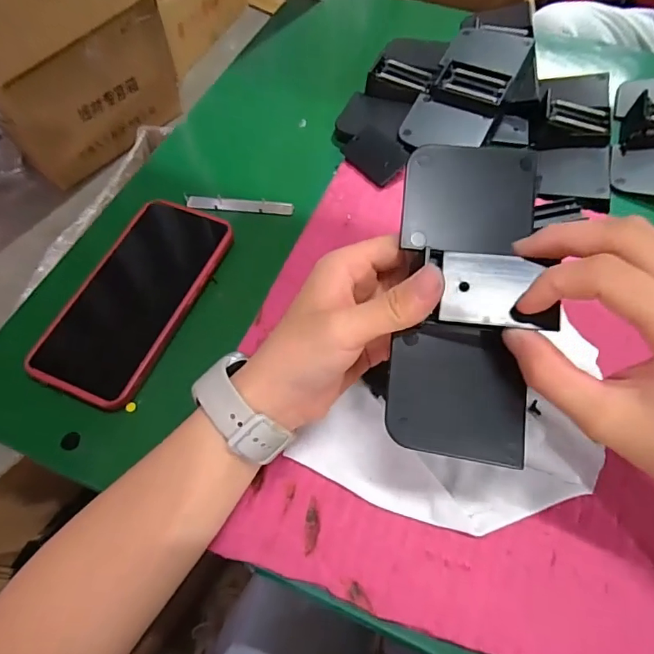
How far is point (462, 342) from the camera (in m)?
0.234
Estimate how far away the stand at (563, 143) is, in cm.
43.1
